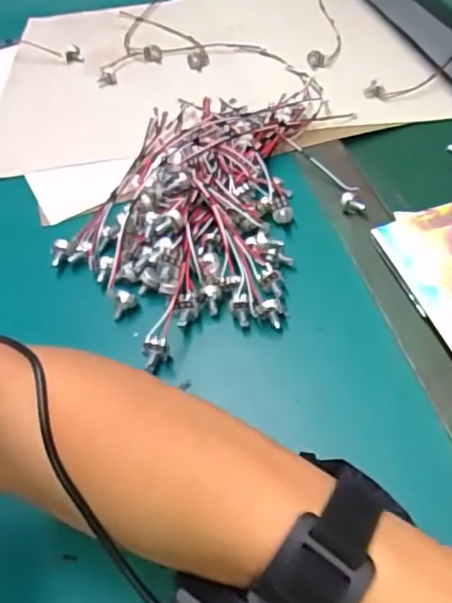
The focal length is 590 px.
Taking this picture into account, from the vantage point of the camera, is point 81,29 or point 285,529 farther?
point 81,29

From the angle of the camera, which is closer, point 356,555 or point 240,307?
point 356,555

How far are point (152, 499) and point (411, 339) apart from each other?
0.716ft

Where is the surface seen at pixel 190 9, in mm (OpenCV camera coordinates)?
(-46, -392, 758)

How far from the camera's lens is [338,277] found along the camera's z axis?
440 millimetres

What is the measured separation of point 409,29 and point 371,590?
654 mm

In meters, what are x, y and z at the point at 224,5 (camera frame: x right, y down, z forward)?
(-0.001, -0.397, 0.752)

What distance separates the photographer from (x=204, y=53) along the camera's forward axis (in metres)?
0.659

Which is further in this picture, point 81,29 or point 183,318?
point 81,29

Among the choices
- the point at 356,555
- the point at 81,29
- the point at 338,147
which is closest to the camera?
the point at 356,555

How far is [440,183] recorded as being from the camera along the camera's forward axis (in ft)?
1.696

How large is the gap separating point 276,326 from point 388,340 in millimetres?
79

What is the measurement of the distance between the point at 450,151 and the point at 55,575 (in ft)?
1.466

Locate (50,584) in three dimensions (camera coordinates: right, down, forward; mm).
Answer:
(-87, 145, 347)

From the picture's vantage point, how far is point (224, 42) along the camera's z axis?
0.673 m

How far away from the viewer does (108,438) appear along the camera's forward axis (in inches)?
10.14

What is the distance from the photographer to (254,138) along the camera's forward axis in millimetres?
523

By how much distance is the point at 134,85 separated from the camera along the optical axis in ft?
2.280

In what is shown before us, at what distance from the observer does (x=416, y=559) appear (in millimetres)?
229

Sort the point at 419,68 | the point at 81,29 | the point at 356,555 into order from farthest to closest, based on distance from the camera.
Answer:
the point at 81,29, the point at 419,68, the point at 356,555

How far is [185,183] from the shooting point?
0.493 metres

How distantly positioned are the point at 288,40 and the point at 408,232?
1.107 ft

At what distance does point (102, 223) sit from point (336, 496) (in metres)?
0.320
